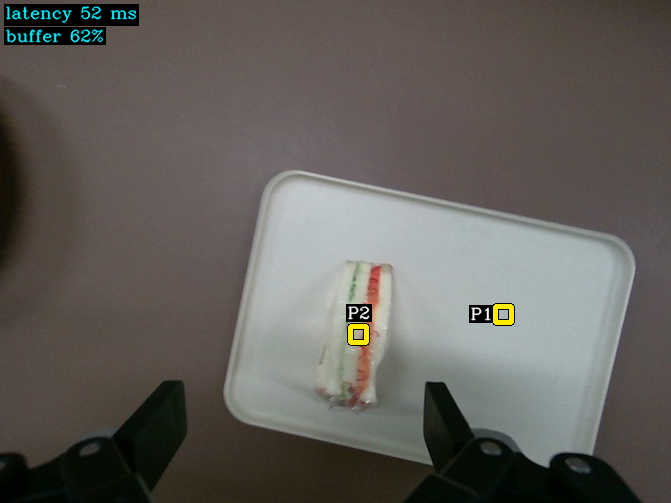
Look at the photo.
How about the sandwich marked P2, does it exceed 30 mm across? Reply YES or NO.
YES
